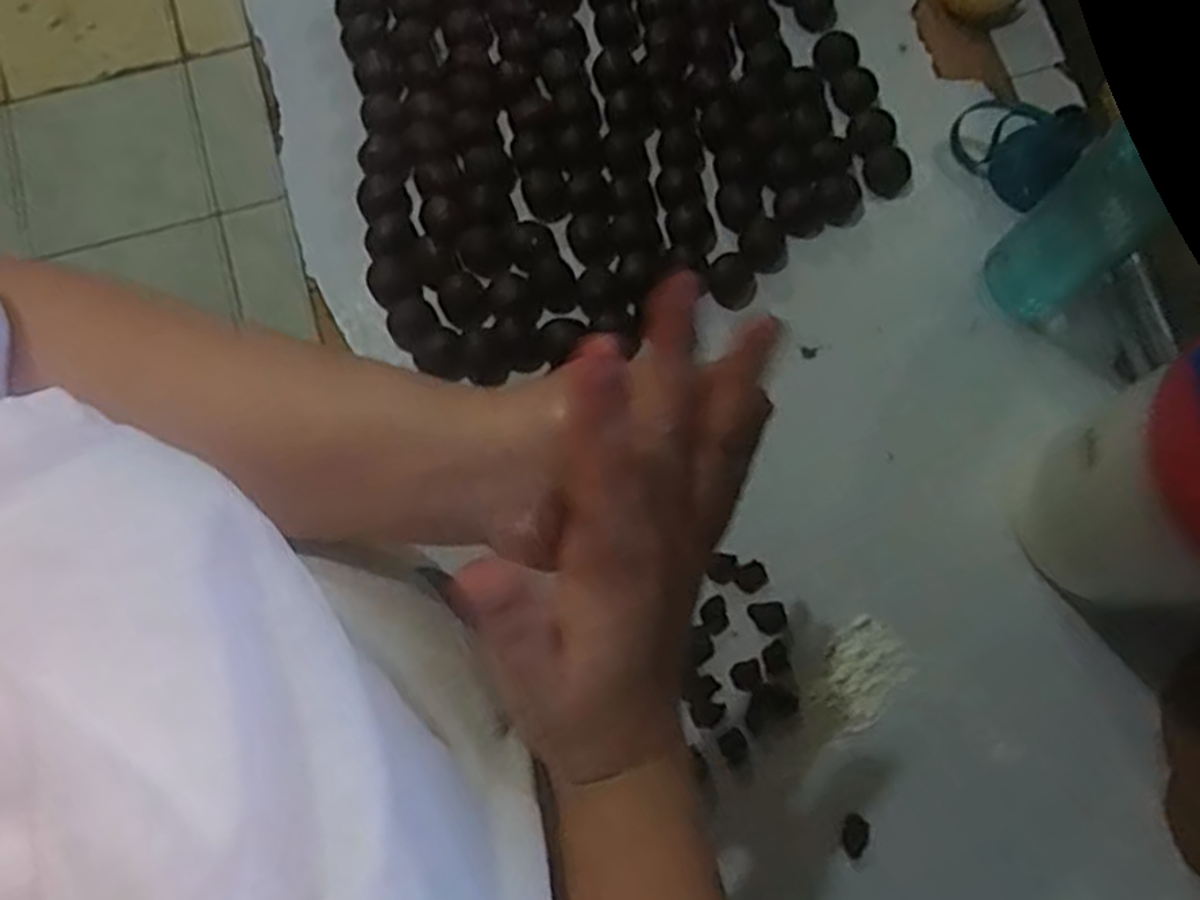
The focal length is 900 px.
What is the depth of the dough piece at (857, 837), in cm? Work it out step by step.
Opposite edges: (856, 812), (853, 860)
Real size ≈ 3.3 cm
Size in the image = √((856 - 853)² + (860 - 812)²) = 48 px
Depth = focal length · real size / size in the image = 900 · 3.3 / 48 = 61.9 cm
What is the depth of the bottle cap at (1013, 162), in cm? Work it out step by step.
Opposite edges: (1081, 106), (999, 199)
Real size ≈ 9.7 cm
Size in the image = √((1081 - 999)² + (199 - 106)²) = 124 px
Depth = focal length · real size / size in the image = 900 · 9.7 / 124 = 70.4 cm
